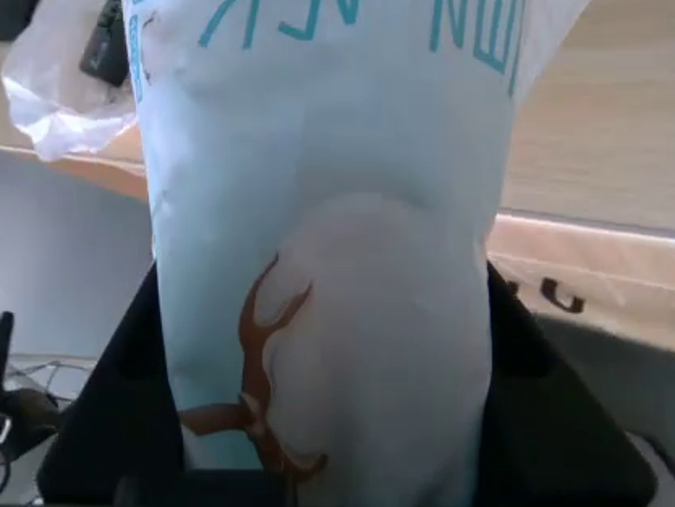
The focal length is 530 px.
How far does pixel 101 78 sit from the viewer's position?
60.7 centimetres

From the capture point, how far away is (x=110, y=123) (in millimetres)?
531

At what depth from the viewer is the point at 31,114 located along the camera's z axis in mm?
603

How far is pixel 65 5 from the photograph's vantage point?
632mm
